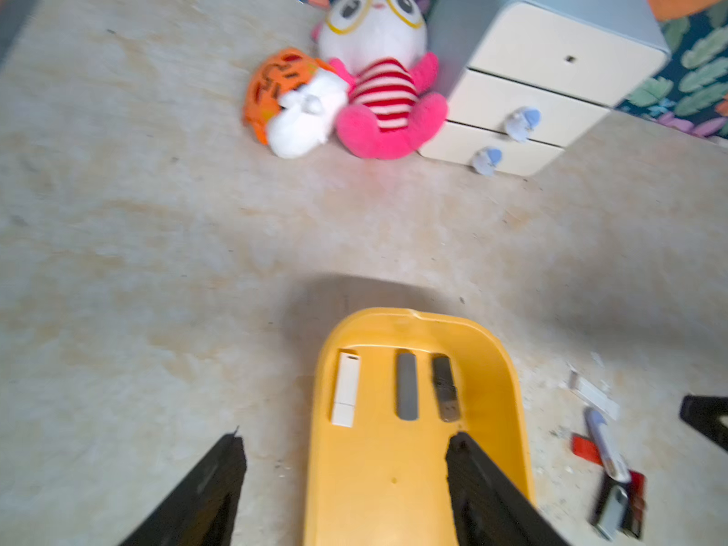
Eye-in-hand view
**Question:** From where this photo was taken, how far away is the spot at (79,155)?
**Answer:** roughly 274 millimetres

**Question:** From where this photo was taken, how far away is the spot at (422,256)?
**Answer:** roughly 336 millimetres

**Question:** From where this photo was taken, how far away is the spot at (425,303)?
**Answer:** roughly 319 millimetres

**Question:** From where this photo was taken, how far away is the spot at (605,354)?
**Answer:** roughly 362 millimetres

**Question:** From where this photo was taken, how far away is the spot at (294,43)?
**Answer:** roughly 388 millimetres

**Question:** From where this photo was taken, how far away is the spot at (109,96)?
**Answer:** roughly 300 millimetres

